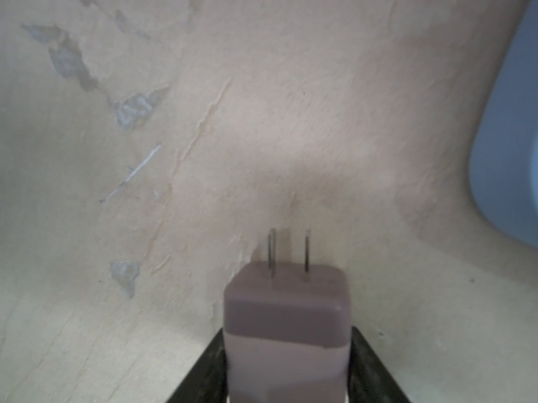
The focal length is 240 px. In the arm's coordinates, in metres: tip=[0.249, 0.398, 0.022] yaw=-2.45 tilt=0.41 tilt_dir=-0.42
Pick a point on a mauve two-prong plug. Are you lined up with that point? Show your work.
Mauve two-prong plug: pixel (285, 308)
Going straight down, the gripper lands at: (285, 345)
Error right in the picture ≈ 0.004 m
Error up in the picture ≈ 0.025 m
Picture right, in the arm's axes = (cos(yaw), sin(yaw)) = (cos(-2.45), sin(-2.45)) = (-0.770, -0.638)
Picture up, in the arm's axes = (-sin(yaw), cos(yaw)) = (0.638, -0.770)
Move = error right × picture right + error up × picture up = 0.004 × (-0.770, -0.638) + 0.025 × (0.638, -0.770) = (0.013, -0.022) m
New position = tip + move = (0.249, 0.398) + (0.013, -0.022) = (0.262, 0.376) m
Distance to move = √(0.013² + (-0.022)²) = 0.026 m
Lined up (within 0.02 m)? 0.026 ≥ 0.02, so no
